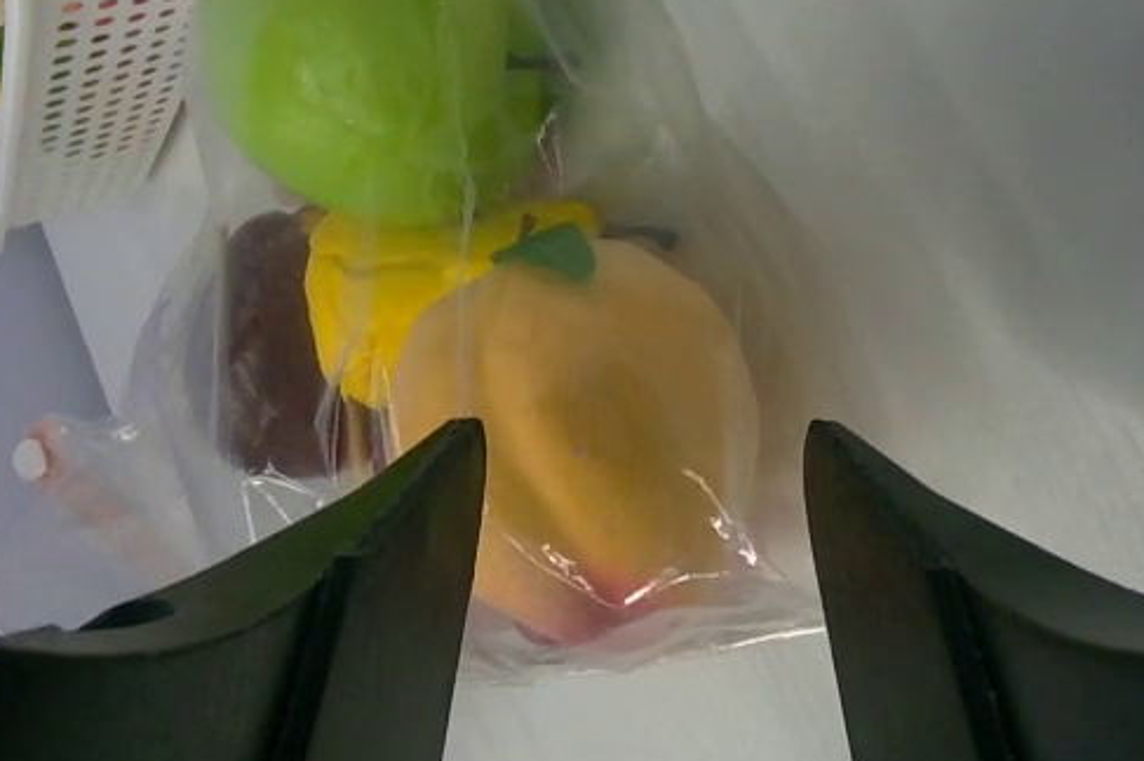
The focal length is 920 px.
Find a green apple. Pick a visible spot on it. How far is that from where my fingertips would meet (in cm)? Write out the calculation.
Where the fingertips would meet: pixel (642, 437), depth ~ 14.9 cm
Green apple: pixel (365, 1), depth ~ 17.0 cm
Ahead = object depth - fingertip depth = 17.0 - 14.9 = 2.1 cm
Right of the fingertips ~ -5.2 cm
Down from the fingertips ~ -7.8 cm
Total distance = sqrt(ahead**2 + right**2 + down**2) = sqrt(2.1**2 + (-5.2)**2 + (-7.8)**2) = 9.6 cm
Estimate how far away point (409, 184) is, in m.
0.185
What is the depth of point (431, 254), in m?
0.197
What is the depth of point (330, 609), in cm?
7.9
